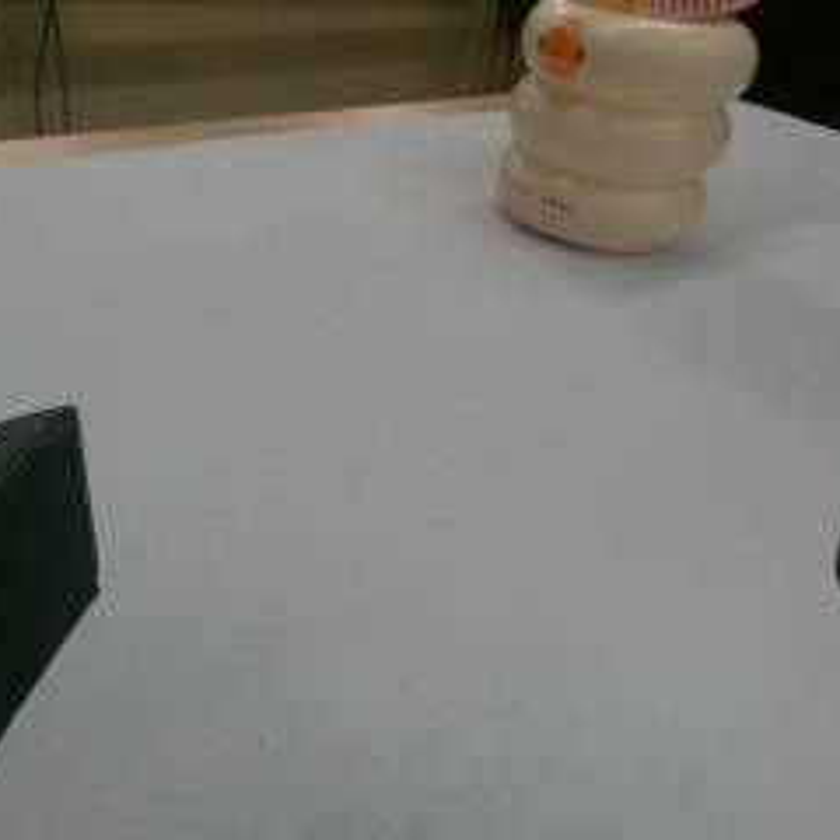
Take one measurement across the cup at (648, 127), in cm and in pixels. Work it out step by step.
Actual size ≈ 9.8 cm
Endpoints: (509, 101), (726, 142)
Size in pixels = √((726 - 509)² + (142 - 101)²) = 221 px
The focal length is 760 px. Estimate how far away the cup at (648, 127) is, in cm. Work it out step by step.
Distance = focal length · actual size / size in pixels = 760 · 9.8 / 221 = 33.7 cm
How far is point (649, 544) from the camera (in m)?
0.205
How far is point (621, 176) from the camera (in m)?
0.333
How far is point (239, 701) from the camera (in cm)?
15.6
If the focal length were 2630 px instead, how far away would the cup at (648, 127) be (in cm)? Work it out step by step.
Distance = focal length · actual size / size in pixels = 2630 · 9.8 / 221 = 116.6 cm
